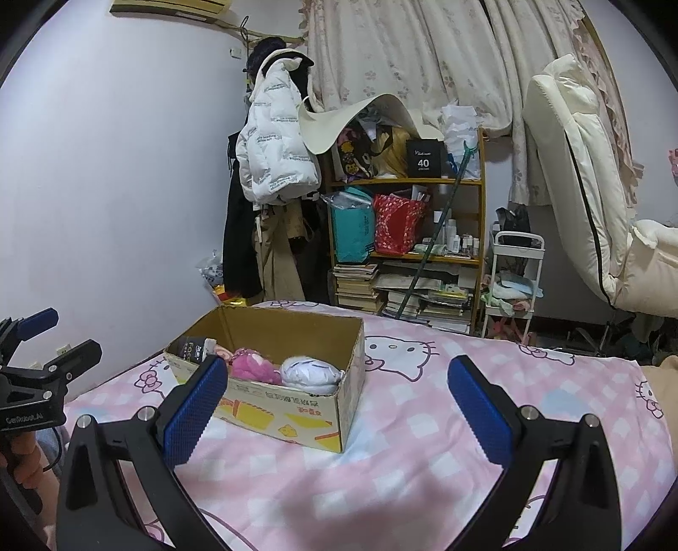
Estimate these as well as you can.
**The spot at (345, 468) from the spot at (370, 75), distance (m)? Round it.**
Approximately 1.58 meters.

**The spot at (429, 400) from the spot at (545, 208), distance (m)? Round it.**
Approximately 1.13 meters.

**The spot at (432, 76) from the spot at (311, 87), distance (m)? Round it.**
Approximately 0.63 meters.

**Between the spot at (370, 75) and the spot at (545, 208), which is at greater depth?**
It's the spot at (370, 75).

